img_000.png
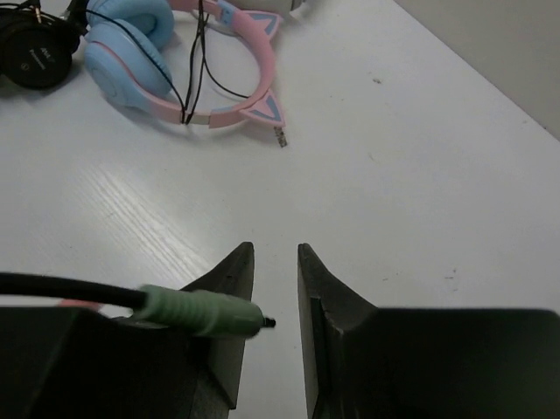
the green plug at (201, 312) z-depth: 7.3 centimeters
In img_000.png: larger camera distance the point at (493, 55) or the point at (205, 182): The point at (493, 55)
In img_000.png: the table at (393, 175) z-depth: 42.5 centimeters
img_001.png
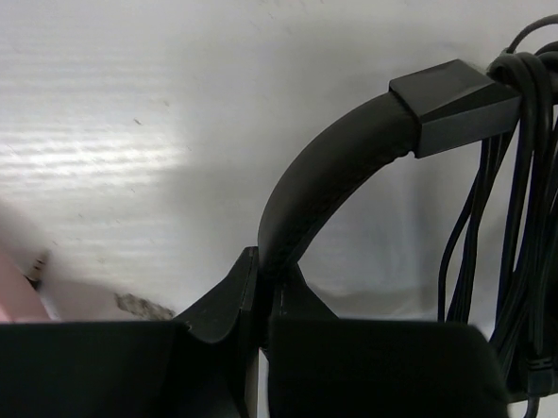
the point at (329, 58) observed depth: 17.8 centimeters
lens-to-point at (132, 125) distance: 16.9 centimeters
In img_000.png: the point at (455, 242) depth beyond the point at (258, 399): 9.4 centimeters
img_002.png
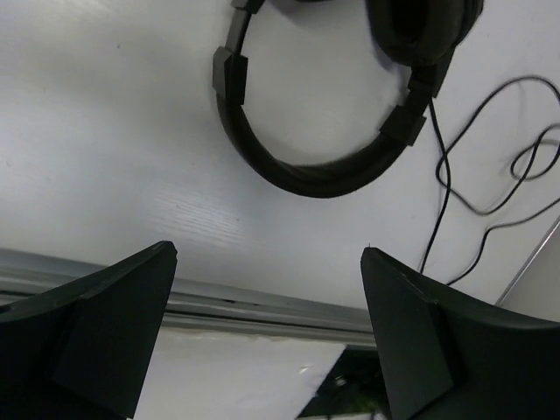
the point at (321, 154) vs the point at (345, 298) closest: The point at (321, 154)
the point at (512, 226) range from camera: 46.2 centimeters
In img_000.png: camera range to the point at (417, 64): 49.3 centimeters
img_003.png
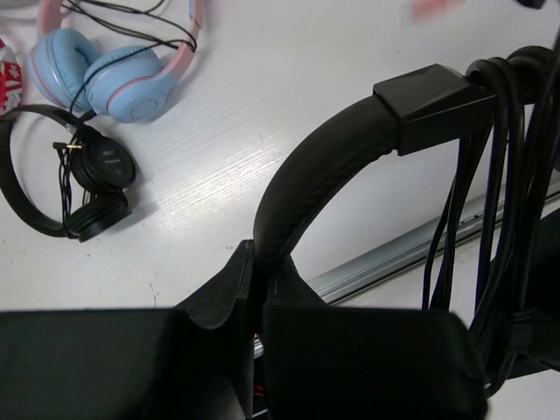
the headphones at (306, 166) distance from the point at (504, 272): 7.9 centimeters
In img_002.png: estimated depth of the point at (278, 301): 33.0 centimeters
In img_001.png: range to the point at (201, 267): 18.9 centimeters
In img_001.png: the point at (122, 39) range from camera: 16.1 centimeters
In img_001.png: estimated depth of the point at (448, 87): 8.9 centimeters
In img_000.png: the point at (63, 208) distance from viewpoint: 33.9 centimeters
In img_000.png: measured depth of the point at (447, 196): 43.1 centimeters
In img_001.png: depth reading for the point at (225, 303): 9.2 centimeters
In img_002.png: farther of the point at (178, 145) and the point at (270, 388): The point at (270, 388)
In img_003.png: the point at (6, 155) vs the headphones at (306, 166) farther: The point at (6, 155)
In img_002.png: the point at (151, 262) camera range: 12.8 centimeters
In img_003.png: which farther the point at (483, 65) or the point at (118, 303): The point at (118, 303)
